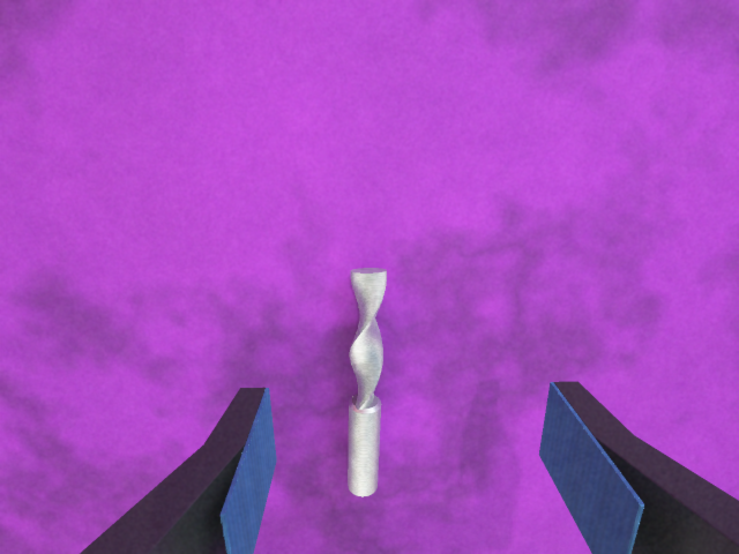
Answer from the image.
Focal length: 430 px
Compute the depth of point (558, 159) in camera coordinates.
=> Approximately 113 millimeters
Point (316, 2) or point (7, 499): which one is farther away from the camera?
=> Point (7, 499)
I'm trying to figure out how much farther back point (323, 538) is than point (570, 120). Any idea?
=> Approximately 54 millimeters
